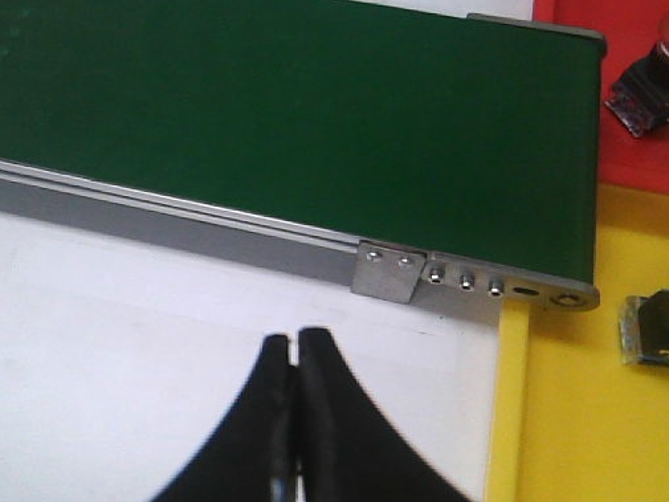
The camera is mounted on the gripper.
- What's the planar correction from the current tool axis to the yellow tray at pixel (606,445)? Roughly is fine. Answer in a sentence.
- The move is 16 cm to the right and 16 cm down.
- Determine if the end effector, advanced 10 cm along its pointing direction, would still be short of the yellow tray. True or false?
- True
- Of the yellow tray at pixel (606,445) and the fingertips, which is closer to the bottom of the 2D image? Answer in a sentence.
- The yellow tray at pixel (606,445) is closer to the bottom edge than the fingertips.
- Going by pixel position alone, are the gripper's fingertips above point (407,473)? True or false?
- True.
